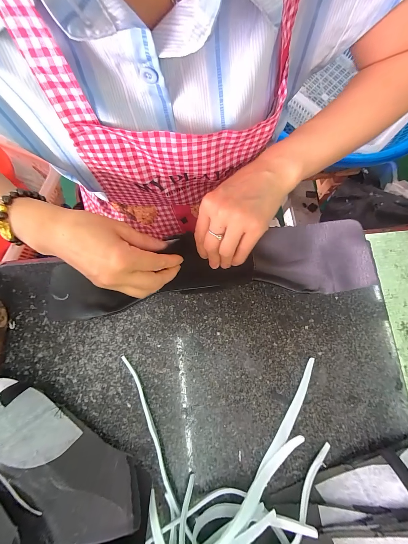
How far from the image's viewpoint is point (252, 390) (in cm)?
26.6

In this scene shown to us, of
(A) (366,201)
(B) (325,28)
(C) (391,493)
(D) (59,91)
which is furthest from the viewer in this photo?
(A) (366,201)

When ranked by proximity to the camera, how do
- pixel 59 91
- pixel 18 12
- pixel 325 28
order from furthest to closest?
pixel 325 28, pixel 59 91, pixel 18 12

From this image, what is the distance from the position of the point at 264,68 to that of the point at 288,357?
28.6 centimetres

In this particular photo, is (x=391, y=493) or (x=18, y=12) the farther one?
(x=391, y=493)

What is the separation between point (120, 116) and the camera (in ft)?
0.623

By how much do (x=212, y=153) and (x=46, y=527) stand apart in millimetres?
348

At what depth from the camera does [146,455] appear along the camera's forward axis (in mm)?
250

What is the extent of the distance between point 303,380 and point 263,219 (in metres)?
0.194

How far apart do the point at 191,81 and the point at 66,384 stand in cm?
33.6

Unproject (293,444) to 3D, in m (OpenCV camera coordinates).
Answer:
(0.095, 0.183, 0.242)

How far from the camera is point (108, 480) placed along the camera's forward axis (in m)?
0.218

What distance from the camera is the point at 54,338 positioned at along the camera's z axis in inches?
11.01

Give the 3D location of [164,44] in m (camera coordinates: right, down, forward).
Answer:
(-0.026, -0.149, 0.149)

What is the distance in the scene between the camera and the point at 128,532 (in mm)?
184

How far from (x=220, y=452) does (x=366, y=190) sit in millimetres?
562

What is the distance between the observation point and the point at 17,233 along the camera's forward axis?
0.226 metres

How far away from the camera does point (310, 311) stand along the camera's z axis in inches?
11.27

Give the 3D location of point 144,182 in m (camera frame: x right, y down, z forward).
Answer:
(-0.066, -0.099, 0.253)

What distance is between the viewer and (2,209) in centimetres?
21.0

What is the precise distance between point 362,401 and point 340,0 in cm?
38.0
